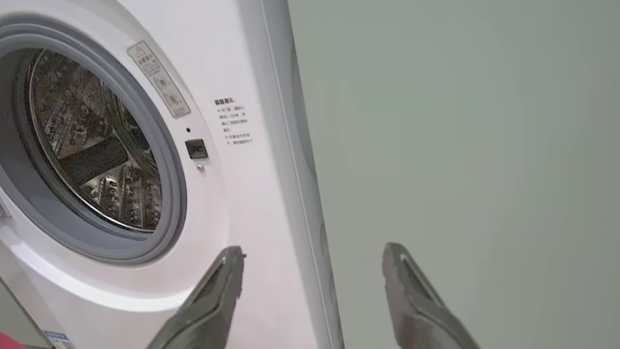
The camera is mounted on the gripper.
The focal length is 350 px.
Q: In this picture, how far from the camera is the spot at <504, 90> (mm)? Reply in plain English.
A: The camera sees the spot at <504, 90> at a depth of 286 mm.
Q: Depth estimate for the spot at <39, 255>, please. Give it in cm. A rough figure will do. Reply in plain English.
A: The range from the camera to the spot at <39, 255> is 56 cm.
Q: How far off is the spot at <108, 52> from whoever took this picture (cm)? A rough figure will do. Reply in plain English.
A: Looking through the camera, the spot at <108, 52> is about 37 cm away.
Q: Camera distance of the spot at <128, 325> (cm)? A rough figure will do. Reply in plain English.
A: Measured from the camera, the spot at <128, 325> is 57 cm away.
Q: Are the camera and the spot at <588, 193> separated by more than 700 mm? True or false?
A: false
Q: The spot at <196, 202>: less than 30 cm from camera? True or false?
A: false
